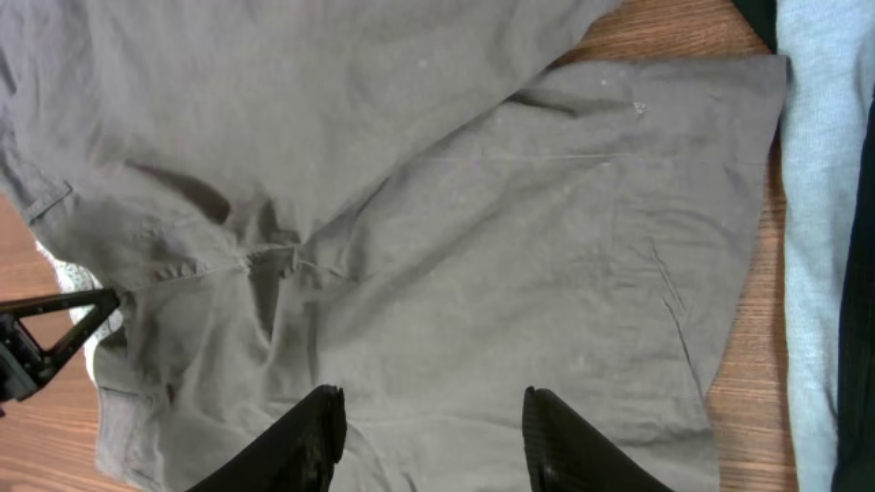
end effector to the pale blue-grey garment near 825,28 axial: 121 mm
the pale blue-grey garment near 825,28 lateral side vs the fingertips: right
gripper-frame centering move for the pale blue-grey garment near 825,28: 152 mm right; 77 mm up
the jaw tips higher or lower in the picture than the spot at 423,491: higher
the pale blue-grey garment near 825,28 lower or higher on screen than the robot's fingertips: higher
